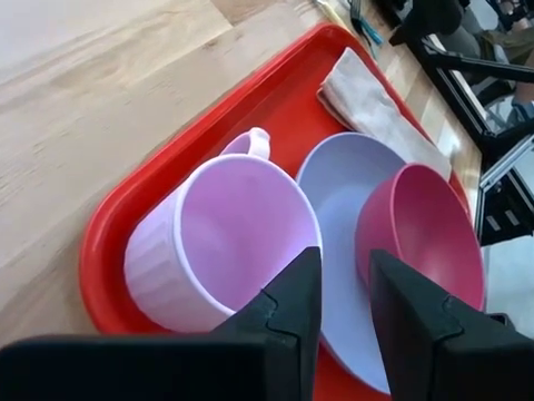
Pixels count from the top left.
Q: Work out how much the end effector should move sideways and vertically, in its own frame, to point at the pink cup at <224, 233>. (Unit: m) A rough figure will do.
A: The gripper should go 0.08m to the left and 0.05m down.
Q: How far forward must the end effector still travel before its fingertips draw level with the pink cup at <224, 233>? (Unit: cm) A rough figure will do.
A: Still 13cm.
